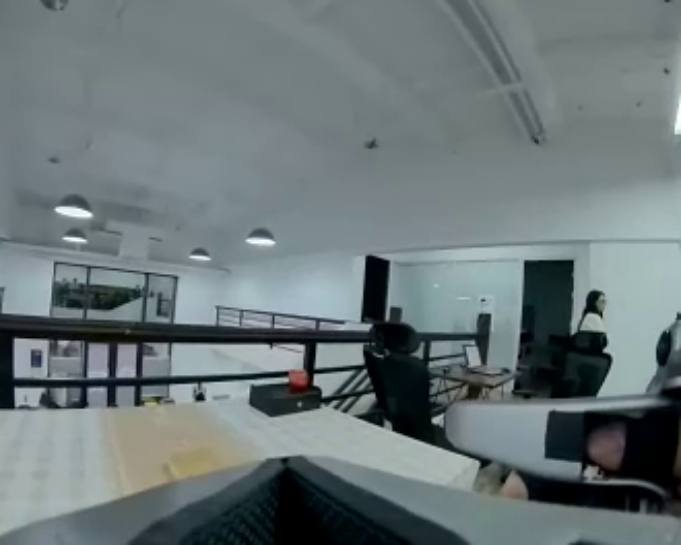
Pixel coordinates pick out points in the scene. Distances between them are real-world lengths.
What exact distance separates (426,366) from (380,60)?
9.773ft

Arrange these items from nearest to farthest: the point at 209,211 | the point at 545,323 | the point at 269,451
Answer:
the point at 269,451, the point at 545,323, the point at 209,211

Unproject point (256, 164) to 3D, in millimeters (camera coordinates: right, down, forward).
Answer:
(-1270, -1737, 4712)

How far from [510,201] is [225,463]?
426.4 centimetres

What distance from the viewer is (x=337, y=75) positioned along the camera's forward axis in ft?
10.063

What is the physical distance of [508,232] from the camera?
381.9 centimetres

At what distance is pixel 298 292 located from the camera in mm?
6056

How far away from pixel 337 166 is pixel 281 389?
4417 millimetres

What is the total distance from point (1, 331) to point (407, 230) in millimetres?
4598

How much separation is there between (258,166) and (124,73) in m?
2.471

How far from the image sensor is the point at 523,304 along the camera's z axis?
17.268 ft

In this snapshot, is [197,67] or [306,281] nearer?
[197,67]

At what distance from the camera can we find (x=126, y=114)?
3116mm

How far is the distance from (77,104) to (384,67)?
11.478ft

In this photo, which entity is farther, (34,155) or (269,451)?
(34,155)

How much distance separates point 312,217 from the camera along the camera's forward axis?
5.697 m

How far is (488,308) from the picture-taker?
3.998 meters

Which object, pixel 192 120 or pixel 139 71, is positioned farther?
pixel 192 120

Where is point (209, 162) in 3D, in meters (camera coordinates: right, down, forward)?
(-1.982, -1.773, 4.490)

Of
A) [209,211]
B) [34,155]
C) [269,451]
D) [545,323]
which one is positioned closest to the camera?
[269,451]

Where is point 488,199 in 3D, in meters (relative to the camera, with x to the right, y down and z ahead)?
(1.934, -0.964, 4.013)

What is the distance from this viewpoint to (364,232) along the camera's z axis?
508.5cm

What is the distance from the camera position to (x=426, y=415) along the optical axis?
1.315m
